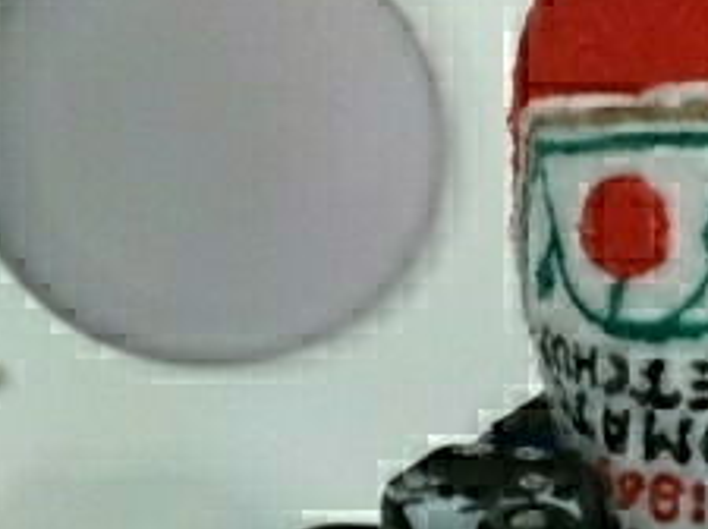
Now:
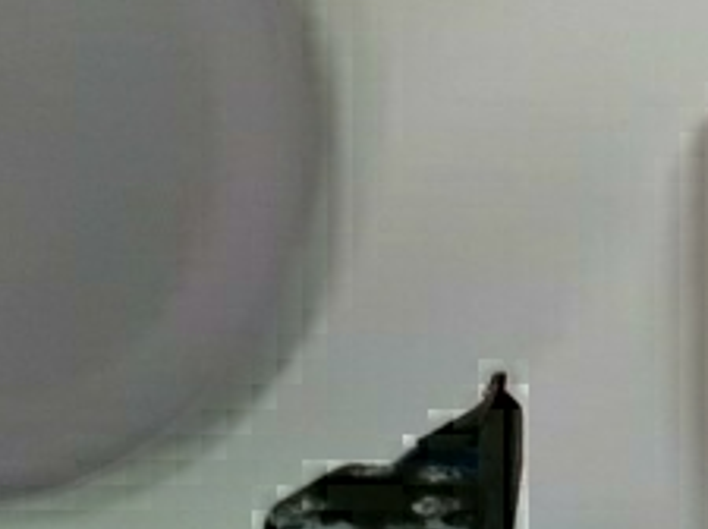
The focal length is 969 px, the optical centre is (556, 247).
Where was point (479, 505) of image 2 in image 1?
on the gripper
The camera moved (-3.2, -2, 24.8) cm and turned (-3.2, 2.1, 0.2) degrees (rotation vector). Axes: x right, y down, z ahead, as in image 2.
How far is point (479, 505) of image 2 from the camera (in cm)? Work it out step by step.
In image 1: it moves with the camera, so can't triangulate
Depth by eye ≈ 11.6 cm
